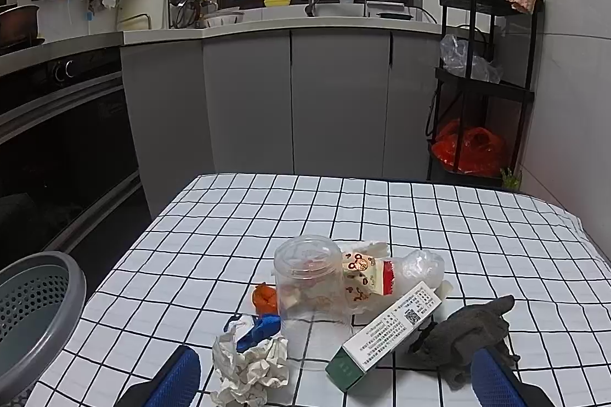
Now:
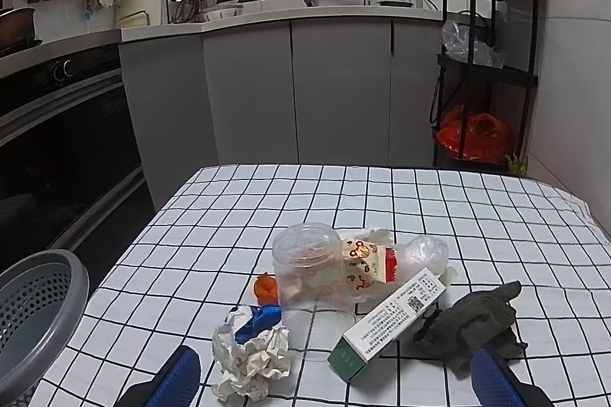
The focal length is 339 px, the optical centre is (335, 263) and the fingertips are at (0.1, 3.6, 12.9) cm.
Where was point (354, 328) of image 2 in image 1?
[353, 339]
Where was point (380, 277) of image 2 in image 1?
[378, 289]
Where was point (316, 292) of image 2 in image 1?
[313, 303]
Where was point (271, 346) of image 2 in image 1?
[271, 356]
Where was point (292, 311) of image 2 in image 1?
[290, 321]
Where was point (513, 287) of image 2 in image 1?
[506, 301]
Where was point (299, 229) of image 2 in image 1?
[300, 240]
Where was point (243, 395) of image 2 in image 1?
[242, 403]
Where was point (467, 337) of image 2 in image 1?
[461, 349]
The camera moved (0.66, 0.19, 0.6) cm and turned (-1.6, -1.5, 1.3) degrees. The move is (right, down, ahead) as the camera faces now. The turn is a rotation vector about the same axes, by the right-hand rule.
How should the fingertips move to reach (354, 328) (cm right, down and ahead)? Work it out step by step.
Match in image 1: (353, 339)
Lens distortion: small
With the camera's turn undone = (353, 339) rotated by (1.6, 1.5, -1.3) degrees = (363, 329)
Disparity in x = 363 - 354 = 9 px, too small to triangulate
Estimated depth ≈ 22.4 cm
Right of the camera = (x - centre x) * depth / focal length = (354 - 335) * 22.4 / 339 = 1.3 cm
Down from the camera = (y - centre y) * depth / focal length = (328 - 263) * 22.4 / 339 = 4.3 cm
From the fingertips = (right, down, depth) - fingertips = (1.3, 4.3, 22.4) - (0.1, 3.6, 12.9) = (1.2, 0.7, 9.5) cm
Between the fingers? no
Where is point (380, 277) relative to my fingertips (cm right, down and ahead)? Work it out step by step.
Match in image 1: (378, 289)
Lens distortion: small
With the camera's turn undone = (378, 289) rotated by (1.6, 1.5, -1.3) degrees = (387, 278)
Disparity in x = 387 - 380 = 7 px, too small to triangulate
Estimated depth ≈ 27.1 cm
Right of the camera = (x - centre x) * depth / focal length = (380 - 335) * 27.1 / 339 = 3.6 cm
Down from the camera = (y - centre y) * depth / focal length = (277 - 263) * 27.1 / 339 = 1.1 cm
From the fingertips = (right, down, depth) - fingertips = (3.6, 1.1, 27.1) - (0.1, 3.6, 12.9) = (3.5, -2.5, 14.2) cm
Between the fingers? no
